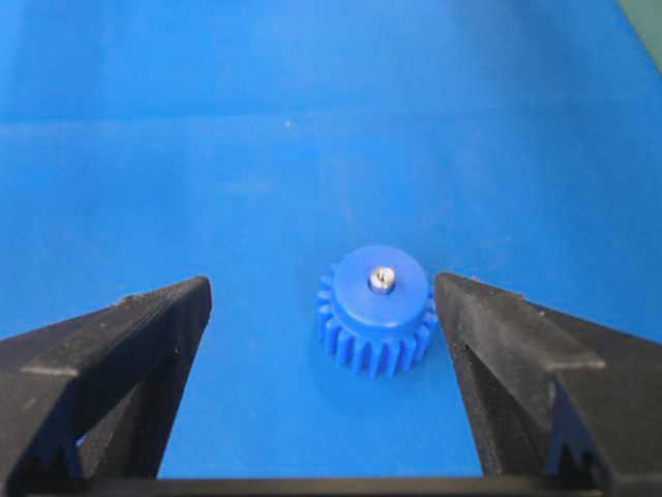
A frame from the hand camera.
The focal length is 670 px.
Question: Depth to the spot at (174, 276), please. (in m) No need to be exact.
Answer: 0.39 meters.

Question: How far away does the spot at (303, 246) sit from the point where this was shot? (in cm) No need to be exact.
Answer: 40 centimeters.

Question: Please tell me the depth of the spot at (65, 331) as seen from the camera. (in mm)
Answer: 108 millimeters.

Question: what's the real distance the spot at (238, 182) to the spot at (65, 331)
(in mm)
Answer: 328 millimeters.

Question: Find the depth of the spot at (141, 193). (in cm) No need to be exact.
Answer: 42 centimeters.

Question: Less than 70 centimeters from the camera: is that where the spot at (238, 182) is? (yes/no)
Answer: Yes.

